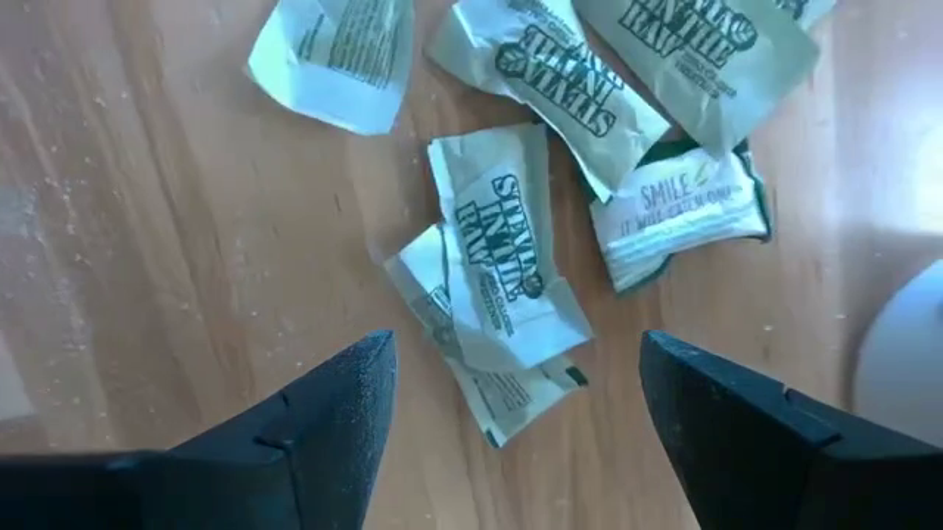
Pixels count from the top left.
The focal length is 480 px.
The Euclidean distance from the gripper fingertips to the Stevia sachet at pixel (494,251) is 25 millimetres.
